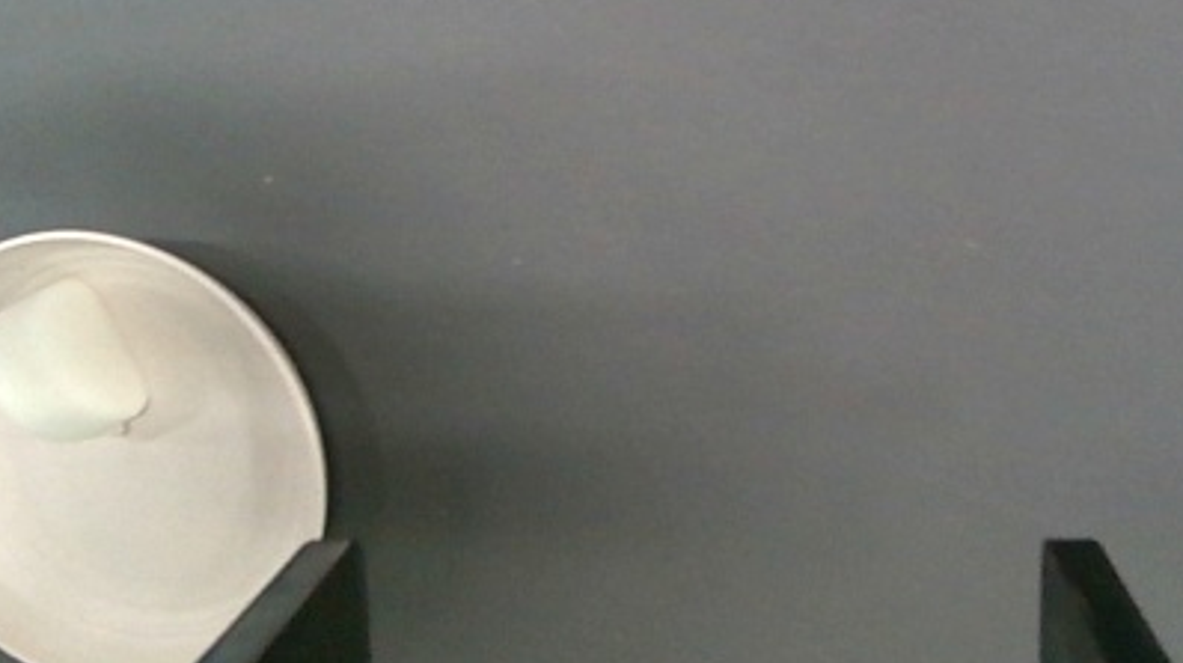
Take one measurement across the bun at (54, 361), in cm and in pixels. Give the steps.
Real size ≈ 6.5 cm
Edge pixels: (24, 301), (93, 439)
Size in pixels = √((93 - 24)² + (439 - 301)²) = 154 px
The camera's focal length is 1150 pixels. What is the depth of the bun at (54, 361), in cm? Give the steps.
Distance = focal length × real size / size in pixels = 1150 × 6.5 / 154 = 48.5 cm
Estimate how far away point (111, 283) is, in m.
0.474
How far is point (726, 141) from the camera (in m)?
0.440
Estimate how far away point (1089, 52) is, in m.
0.417
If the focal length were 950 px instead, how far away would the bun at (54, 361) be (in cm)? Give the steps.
Distance = focal length × real size / size in pixels = 950 × 6.5 / 154 = 40.1 cm
